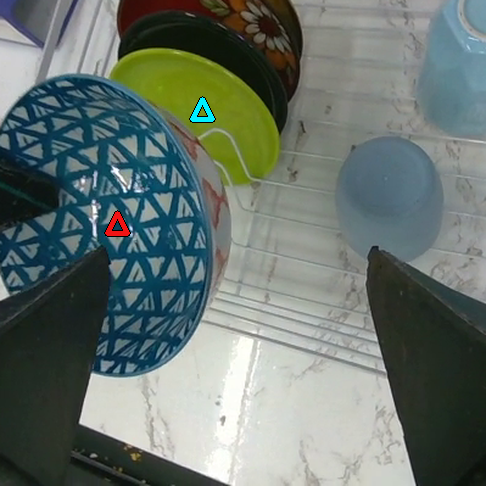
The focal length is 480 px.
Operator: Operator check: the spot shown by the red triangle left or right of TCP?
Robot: left
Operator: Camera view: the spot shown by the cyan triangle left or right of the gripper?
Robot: left
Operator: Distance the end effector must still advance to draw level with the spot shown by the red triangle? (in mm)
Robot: 58
